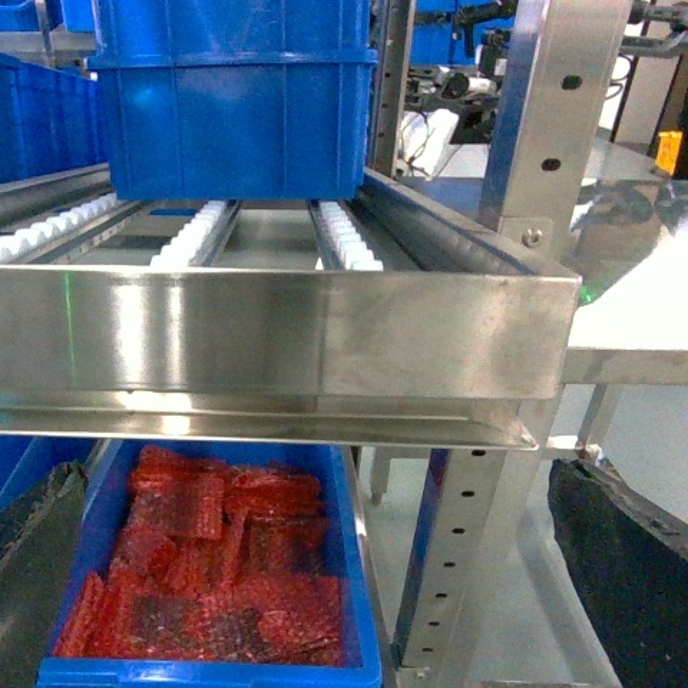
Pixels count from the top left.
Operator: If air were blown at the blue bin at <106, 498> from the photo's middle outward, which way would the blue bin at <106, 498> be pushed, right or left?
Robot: left
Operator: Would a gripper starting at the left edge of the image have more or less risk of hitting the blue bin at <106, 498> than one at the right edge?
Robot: more
